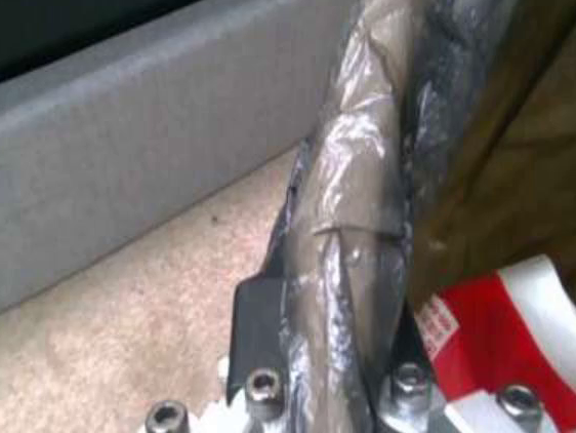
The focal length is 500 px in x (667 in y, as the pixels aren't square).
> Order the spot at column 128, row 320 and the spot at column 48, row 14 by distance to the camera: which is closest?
The spot at column 48, row 14
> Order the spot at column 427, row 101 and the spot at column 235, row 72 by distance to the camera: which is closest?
The spot at column 427, row 101
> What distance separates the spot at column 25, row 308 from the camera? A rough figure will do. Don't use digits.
Five hundred thirty-nine millimetres
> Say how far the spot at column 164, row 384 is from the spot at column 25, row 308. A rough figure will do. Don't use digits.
One hundred seventy-five millimetres
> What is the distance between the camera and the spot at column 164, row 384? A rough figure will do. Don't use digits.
Five hundred thirteen millimetres
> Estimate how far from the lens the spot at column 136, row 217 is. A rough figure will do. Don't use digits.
Five hundred eighty-two millimetres
